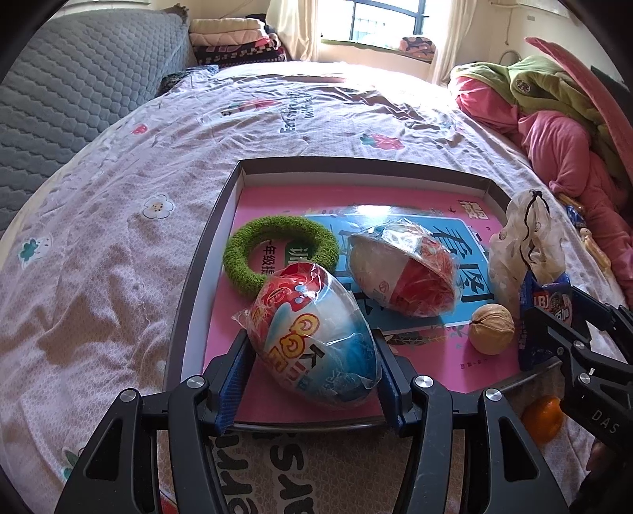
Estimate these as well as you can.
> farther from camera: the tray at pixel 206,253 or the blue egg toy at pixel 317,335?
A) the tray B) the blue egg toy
A) the tray
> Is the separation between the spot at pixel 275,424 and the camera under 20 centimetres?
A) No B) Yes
B) Yes
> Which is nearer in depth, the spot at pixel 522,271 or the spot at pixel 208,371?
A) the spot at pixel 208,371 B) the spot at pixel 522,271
A) the spot at pixel 208,371
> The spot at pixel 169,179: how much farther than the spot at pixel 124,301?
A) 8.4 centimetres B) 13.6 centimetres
A) 8.4 centimetres
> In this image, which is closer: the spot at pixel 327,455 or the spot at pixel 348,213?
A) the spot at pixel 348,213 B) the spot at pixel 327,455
B) the spot at pixel 327,455
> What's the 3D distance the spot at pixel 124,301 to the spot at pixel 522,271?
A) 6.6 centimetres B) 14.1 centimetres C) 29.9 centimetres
C) 29.9 centimetres
